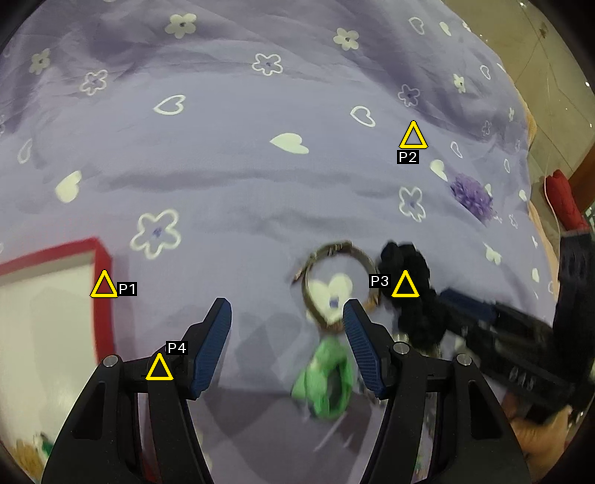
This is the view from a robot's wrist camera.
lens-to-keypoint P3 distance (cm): 14.8
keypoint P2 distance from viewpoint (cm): 29.0
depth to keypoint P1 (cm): 11.9
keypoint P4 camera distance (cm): 6.2
